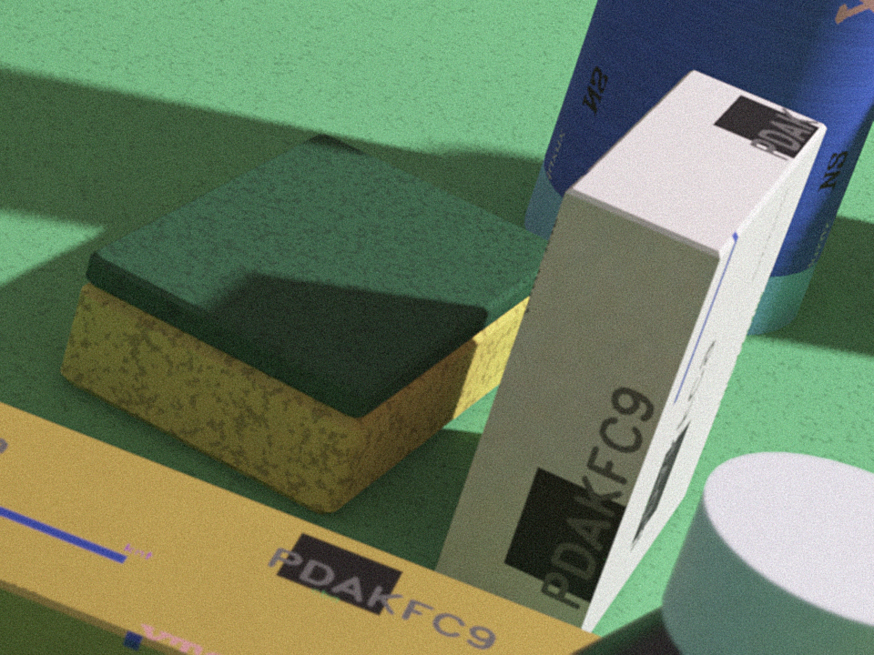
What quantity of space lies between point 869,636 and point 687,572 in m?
0.020

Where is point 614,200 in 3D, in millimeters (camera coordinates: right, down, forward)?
(28, -20, 451)

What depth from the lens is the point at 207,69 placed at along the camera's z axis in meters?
0.663

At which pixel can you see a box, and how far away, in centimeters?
(627, 348), 45.6 centimeters

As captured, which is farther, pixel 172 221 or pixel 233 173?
pixel 233 173

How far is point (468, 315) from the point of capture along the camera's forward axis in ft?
1.727

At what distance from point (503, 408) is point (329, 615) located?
7.4 cm

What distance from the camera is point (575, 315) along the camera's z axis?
1.499ft

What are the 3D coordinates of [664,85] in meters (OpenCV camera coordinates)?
(0.048, -0.051, 0.594)

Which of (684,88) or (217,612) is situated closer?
(217,612)

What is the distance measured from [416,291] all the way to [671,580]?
25.9 centimetres

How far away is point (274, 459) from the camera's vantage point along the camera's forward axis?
0.500m

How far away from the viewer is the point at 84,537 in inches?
15.90

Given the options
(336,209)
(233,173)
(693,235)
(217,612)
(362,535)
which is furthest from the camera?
(233,173)

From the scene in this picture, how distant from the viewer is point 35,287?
546mm

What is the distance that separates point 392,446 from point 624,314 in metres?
0.076

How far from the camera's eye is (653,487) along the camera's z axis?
19.26 inches

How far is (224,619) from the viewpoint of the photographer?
1.299 feet
